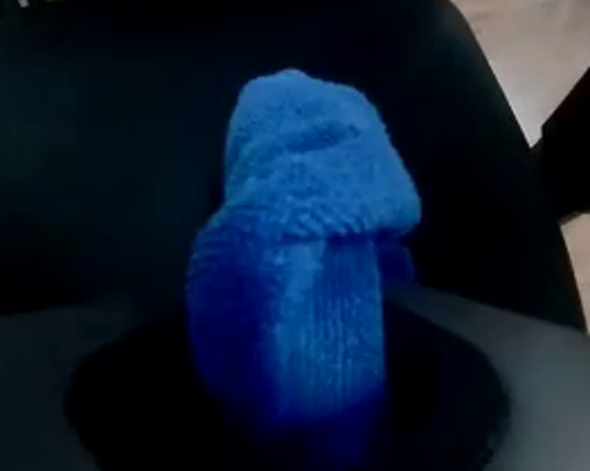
Input: What distance separates the point at column 329, row 217 from the camera? Use a full sentence.
Output: Judging by eye, the point at column 329, row 217 is 7.1 cm from the camera.
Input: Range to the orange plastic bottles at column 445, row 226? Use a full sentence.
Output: I can't find the orange plastic bottles in this picture.
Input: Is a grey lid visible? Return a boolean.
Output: False
Input: Find the cloth and give the pixel.
Output: column 300, row 262
Input: Let me know the depth of the point at column 246, row 336. Use a full sentence.
Output: The point at column 246, row 336 appears at a camera distance of 7.6 cm.
